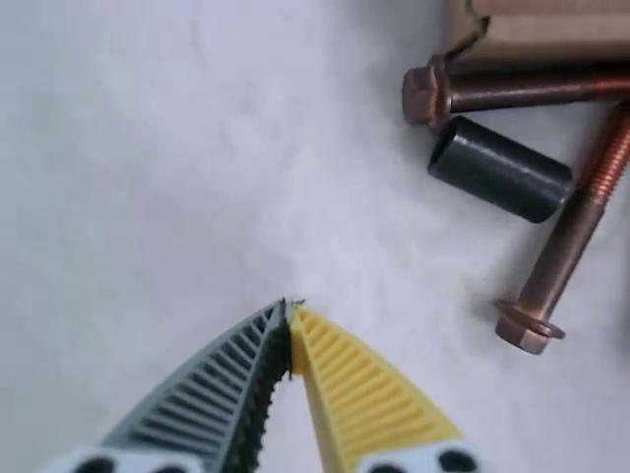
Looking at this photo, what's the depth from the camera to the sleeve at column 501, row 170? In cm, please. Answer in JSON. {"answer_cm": 12}
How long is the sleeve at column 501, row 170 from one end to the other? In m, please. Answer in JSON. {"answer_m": 0.04}
